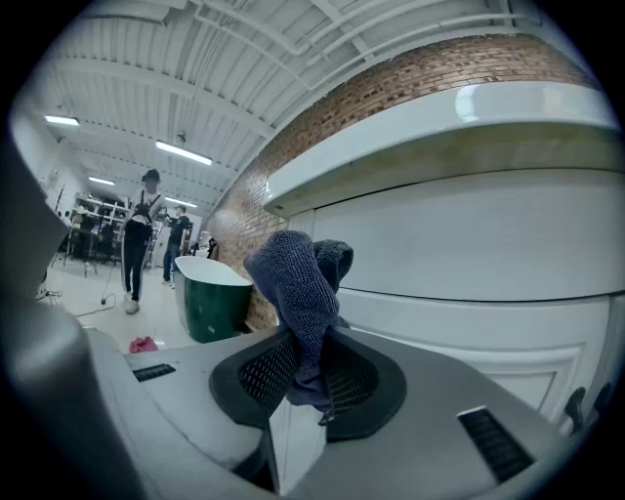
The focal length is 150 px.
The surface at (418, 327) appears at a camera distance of 94 mm.
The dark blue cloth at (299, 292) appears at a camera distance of 76 mm.
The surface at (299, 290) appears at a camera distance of 76 mm.
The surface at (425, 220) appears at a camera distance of 105 mm.
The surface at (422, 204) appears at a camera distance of 107 mm.
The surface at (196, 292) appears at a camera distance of 942 mm.
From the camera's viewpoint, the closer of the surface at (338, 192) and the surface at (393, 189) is the surface at (393, 189).
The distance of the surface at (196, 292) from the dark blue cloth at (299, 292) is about 1274 mm.
